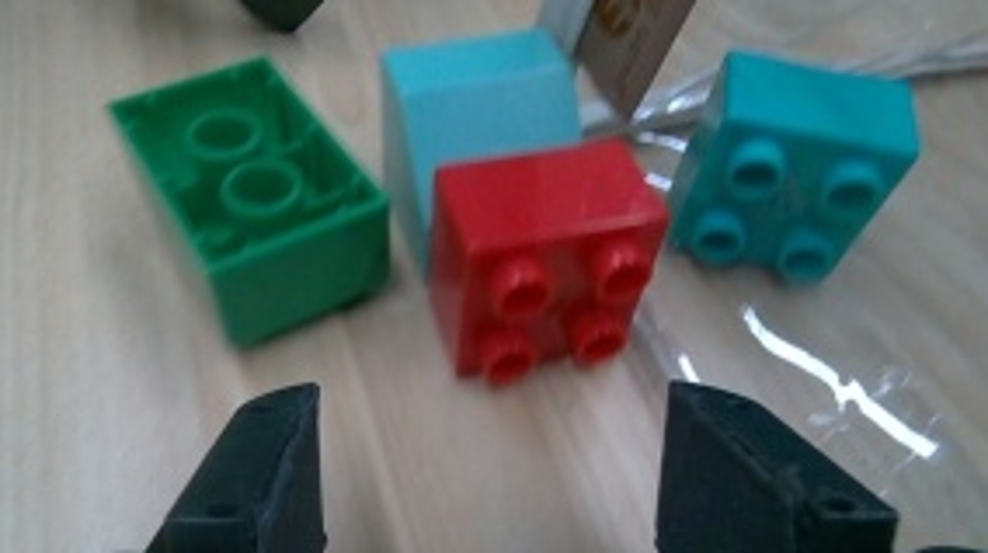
the green brick near (x=252, y=196) len:
1.9 inches.
the green brick near (x=252, y=196) span across:
1.2 inches.
distance camera to the light blue brick near (x=481, y=99):
4.9 inches.
measured distance the red brick near (x=544, y=255) to the teal brick near (x=791, y=161):
1.9 inches.
